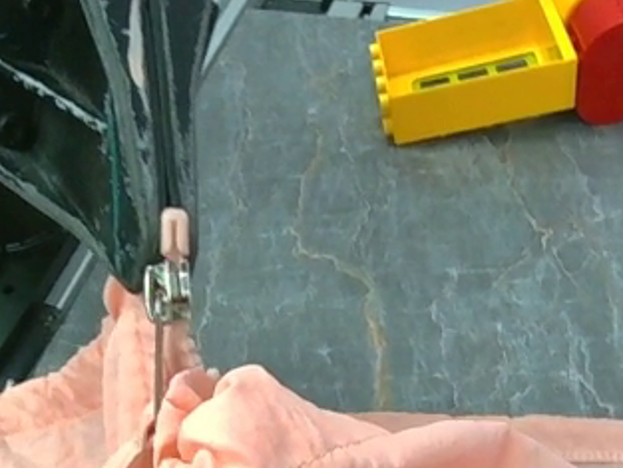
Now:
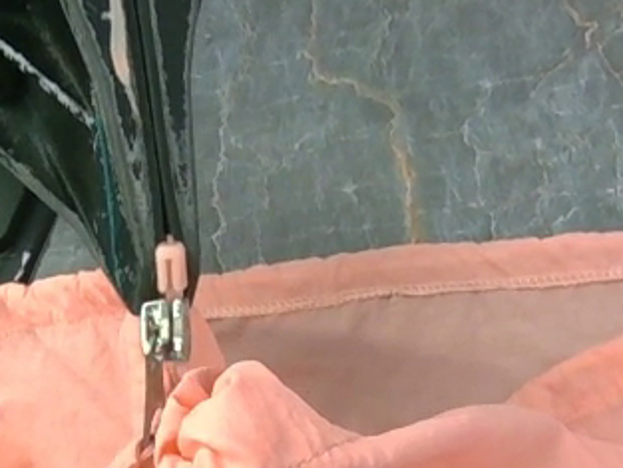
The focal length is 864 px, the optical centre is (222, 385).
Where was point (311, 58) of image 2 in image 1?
[296, 234]
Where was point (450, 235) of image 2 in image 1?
[417, 402]
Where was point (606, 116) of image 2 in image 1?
[559, 309]
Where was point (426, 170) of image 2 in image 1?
[396, 340]
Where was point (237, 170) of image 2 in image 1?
[221, 324]
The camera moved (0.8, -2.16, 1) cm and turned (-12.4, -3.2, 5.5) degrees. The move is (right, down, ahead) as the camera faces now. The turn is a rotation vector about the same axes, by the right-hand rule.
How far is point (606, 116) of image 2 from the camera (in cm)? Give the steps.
Same point in image 1: (559, 309)
Lens distortion: small
Corrected for the turn = (559, 309) rotated by (12.4, 3.2, -5.5) degrees = (615, 72)
Shift in y = 72 − 116 = -44 px
Pixels from centre = 72 − 385 = -313 px
Depth = (focal length × move down − pixels from centre × move ahead) / shift = (864 × (-2.16) − (-313) × 1) / (-44) = (-1866.24 − (-313)) / (-44) = -1553.24 / (-44) = 35.3 cm
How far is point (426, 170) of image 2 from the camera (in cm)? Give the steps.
Same point in image 1: (396, 340)
Lens distortion: small
Corrected for the turn = (396, 340) rotated by (12.4, 3.2, -5.5) degrees = (440, 126)
Shift in y = 126 − 170 = -44 px
Pixels from centre = 126 − 385 = -259 px
Depth = (focal length × move down − pixels from centre × move ahead) / shift = (864 × (-2.16) − (-259) × 1) / (-44) = (-1866.24 − (-259)) / (-44) = -1607.24 / (-44) = 36.5 cm
